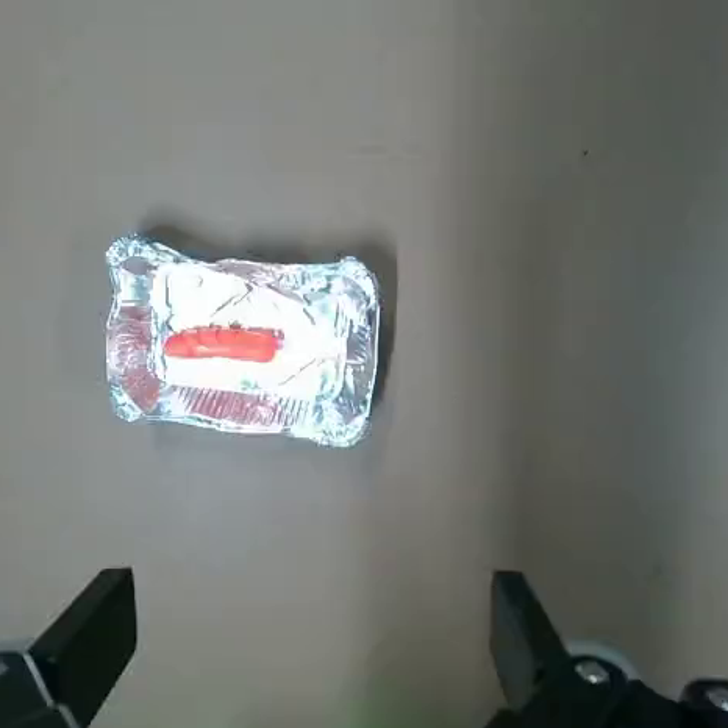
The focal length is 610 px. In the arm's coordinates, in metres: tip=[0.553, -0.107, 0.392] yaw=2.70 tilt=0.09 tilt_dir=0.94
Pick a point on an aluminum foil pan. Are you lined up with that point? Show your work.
Aluminum foil pan: pixel (244, 344)
Going straight down, the gripper lands at: (354, 349)
Gap right in the picture ≈ -0.096 m
Gap up in the picture ≈ 0.003 m
Picture right, in the arm's axes = (cos(yaw), sin(yaw)) = (cos(2.70), sin(2.70)) = (-0.904, 0.427)
Picture up, in the arm's axes = (-sin(yaw), cos(yaw)) = (-0.427, -0.904)
Move = gap right * picture right + gap up * picture up = -0.096 * (-0.904, 0.427) + 0.003 * (-0.427, -0.904) = (0.086, -0.044) m
Target = tip + move = (0.553, -0.107) + (0.086, -0.044) = (0.639, -0.151) m
Length of the move = sqrt(0.086^2 + (-0.044)^2) = 0.097 m
Lined up (within 0.02 m)? 0.097 >= 0.02, so no
